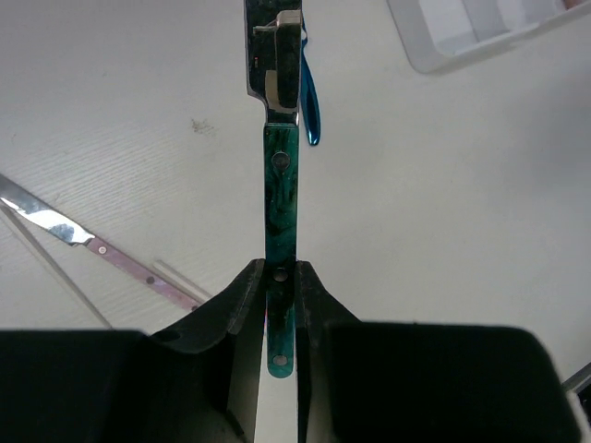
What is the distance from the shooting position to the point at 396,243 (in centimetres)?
37.8

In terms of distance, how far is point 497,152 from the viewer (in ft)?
1.36

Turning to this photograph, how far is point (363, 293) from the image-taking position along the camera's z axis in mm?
368

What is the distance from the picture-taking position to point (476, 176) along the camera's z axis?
1.333 feet

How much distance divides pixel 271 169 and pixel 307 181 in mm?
230

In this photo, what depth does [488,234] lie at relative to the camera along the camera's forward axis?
410 mm

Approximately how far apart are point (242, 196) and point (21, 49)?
8.35 inches

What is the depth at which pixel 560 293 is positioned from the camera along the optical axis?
0.44m

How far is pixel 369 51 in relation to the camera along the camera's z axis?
0.37 metres

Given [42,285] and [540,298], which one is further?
[540,298]

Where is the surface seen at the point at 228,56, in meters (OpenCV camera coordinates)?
(-0.059, -0.158, 0.332)

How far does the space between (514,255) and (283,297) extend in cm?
38.6

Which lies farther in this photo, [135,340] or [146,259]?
[146,259]

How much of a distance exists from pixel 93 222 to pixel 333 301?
0.890 ft

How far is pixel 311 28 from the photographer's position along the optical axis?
354mm

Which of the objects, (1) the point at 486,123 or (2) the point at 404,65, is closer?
(2) the point at 404,65

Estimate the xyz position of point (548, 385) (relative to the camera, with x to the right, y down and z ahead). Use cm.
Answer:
(2.2, 1.4, 3.1)

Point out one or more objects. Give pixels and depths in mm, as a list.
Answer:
- teal-handled knife [280, 185]: 127 mm
